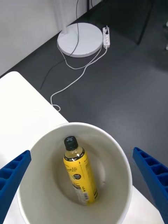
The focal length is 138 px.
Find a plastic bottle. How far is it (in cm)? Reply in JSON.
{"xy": [79, 171], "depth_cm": 33.0}
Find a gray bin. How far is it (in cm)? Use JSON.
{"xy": [45, 168], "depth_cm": 35.8}
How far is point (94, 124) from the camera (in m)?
1.28
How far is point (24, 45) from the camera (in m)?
1.56
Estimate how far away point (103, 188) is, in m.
0.41
